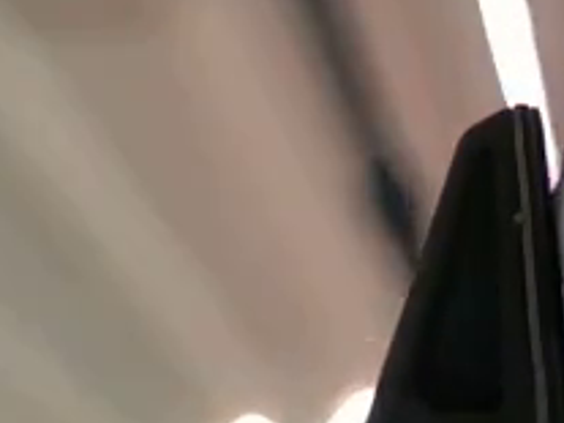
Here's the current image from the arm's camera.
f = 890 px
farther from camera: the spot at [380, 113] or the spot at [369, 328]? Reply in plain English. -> The spot at [369, 328], by depth.
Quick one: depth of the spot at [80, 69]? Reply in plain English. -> I'd estimate 820 millimetres.
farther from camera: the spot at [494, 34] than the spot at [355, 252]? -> Nope
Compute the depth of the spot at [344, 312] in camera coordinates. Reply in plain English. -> I'd estimate 1115 millimetres.
